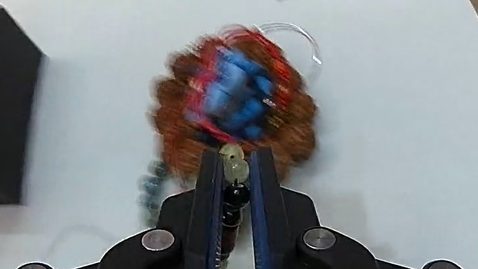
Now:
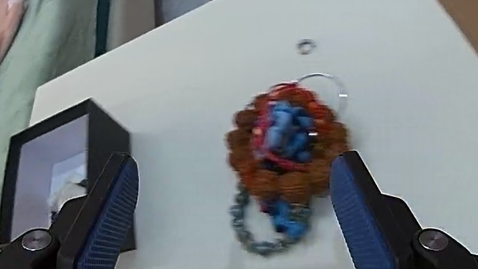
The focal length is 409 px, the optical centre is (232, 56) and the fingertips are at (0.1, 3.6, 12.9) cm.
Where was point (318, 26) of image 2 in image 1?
out of view
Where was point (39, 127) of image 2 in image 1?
out of view
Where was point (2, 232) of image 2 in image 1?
out of view
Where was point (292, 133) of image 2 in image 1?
[244, 98]
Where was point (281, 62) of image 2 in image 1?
[246, 0]
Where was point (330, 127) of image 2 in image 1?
[294, 100]
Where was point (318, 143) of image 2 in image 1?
[274, 118]
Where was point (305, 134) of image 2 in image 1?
[260, 102]
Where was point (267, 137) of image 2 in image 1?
[208, 97]
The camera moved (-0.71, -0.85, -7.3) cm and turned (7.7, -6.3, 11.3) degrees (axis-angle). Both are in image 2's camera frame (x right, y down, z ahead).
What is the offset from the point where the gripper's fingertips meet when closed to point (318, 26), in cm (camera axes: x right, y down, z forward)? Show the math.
In image 1: out of view, so can't triangulate
Depth ≈ 33.8 cm
Right of the camera = (x − centre x) × depth ÷ focal length = (318 − 232) × 33.8 ÷ 409 = 7.1 cm
Down from the camera = (y − centre y) × depth ÷ focal length = (26 − 56) × 33.8 ÷ 409 = -2.5 cm
From the fingertips = (right, down, depth) − fingertips = (7.1, -2.5, 33.8) − (0.1, 3.6, 12.9) = (7.0, -6.1, 20.9) cm
If I closed now, would that point be between the fingertips? no
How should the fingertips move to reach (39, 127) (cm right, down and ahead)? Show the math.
In image 1: out of view, so can't triangulate
Depth ≈ 33.3 cm
Right of the camera ≈ -17.3 cm
Down from the camera ≈ 6.3 cm
From the fingertips = (right, down, depth) − fingertips = (-17.3, 6.3, 33.3) − (0.1, 3.6, 12.9) = (-17.4, 2.7, 20.4) cm
If I closed now, would that point be between the fingertips? no
